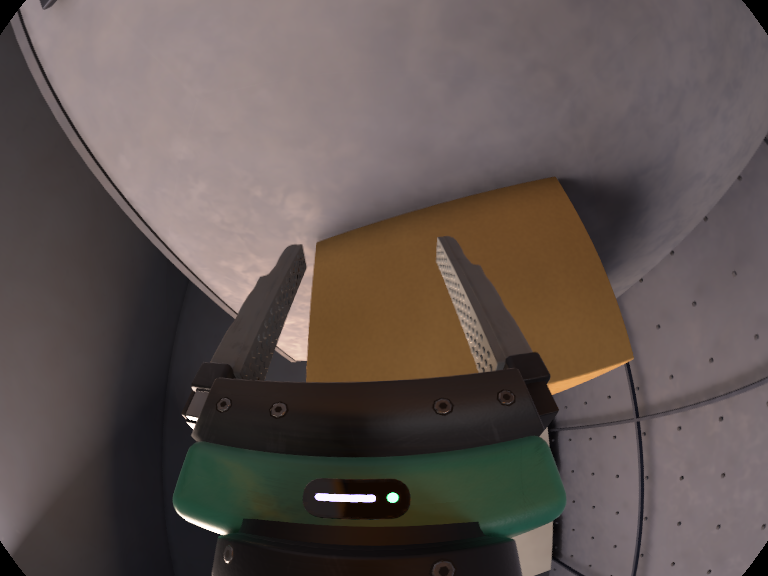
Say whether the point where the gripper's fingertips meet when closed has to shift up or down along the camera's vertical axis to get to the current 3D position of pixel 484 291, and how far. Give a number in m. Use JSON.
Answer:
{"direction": "down", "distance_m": 0.023}

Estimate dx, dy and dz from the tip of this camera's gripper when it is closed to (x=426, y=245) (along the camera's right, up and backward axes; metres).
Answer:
(0.058, 0.028, -0.154)

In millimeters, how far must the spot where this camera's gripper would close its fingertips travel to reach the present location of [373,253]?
181

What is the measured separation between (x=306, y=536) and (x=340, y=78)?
27.7 centimetres

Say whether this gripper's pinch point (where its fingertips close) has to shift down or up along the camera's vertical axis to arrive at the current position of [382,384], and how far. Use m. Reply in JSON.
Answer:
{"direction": "down", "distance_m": 0.044}

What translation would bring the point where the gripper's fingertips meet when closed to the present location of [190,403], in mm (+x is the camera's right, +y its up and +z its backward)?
(-50, -57, 102)

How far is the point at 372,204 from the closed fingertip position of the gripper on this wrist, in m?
0.193

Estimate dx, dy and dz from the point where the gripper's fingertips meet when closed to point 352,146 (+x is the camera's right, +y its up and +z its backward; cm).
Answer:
(-2.4, 12.6, -9.5)

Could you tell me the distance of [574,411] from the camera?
0.947m

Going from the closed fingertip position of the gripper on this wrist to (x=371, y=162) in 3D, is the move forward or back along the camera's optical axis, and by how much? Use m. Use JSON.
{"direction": "forward", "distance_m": 0.116}

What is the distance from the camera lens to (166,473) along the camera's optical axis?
1.174m

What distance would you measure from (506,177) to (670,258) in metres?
0.692

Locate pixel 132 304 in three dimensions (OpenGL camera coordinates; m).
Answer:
(-1.596, -0.105, -1.245)

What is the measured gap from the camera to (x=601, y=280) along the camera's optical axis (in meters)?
0.220

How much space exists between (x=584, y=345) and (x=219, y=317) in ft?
6.743

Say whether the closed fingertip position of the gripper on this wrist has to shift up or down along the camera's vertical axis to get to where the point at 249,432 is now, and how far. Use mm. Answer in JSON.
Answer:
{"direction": "down", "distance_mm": 54}

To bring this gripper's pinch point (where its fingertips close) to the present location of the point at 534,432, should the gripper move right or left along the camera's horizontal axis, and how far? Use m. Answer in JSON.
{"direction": "right", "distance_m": 0.040}

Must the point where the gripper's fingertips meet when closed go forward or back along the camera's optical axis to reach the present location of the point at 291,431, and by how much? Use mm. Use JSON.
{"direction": "back", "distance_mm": 115}

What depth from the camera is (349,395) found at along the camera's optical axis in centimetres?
6.0

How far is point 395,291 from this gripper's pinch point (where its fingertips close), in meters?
0.147
